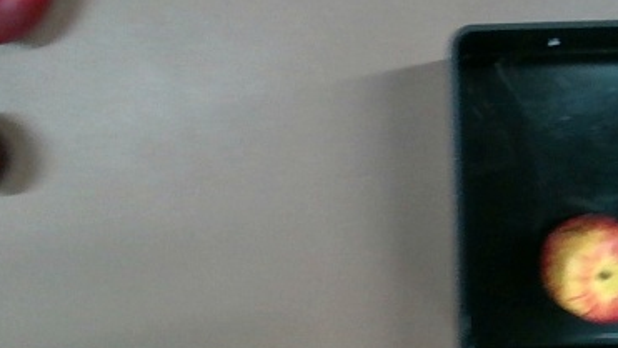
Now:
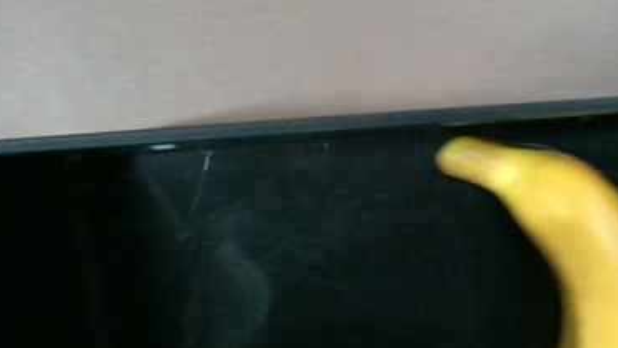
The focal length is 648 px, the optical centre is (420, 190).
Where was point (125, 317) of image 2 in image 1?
[479, 160]
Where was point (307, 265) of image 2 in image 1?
[589, 133]
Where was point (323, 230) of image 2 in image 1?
[601, 112]
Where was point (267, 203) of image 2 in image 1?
[570, 94]
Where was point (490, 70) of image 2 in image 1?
out of view
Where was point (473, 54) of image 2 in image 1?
out of view
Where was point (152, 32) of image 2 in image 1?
out of view
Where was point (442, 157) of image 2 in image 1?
out of view
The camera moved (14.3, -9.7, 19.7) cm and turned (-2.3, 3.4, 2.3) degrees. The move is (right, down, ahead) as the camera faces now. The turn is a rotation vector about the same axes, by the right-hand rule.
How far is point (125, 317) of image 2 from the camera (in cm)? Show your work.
In image 1: (479, 160)
Lens distortion: small
With the camera's turn undone = (479, 160) rotated by (2.3, -3.4, -2.3) degrees = (439, 132)
Parallax in x = 439 - 125 = 314 px
Pixels from centre = 439 - 420 = 19 px
Depth = (focal length * move right - pixels from centre * move ahead) / parallax = (648 * 14.3 - 19 * 19.7) / 314 = (9266.4 - 374.3) / 314 = 8892.1 / 314 = 28.3 cm
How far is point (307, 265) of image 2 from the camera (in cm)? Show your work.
In image 1: (589, 133)
Lens distortion: small
With the camera's turn undone = (589, 133) rotated by (2.3, -3.4, -2.3) degrees = (546, 102)
Parallax in x = 546 - 307 = 239 px
Pixels from centre = 546 - 420 = 126 px
Depth = (focal length * move right - pixels from centre * move ahead) / parallax = (648 * 14.3 - 126 * 19.7) / 239 = (9266.4 - 2482.2) / 239 = 6784.2 / 239 = 28.4 cm
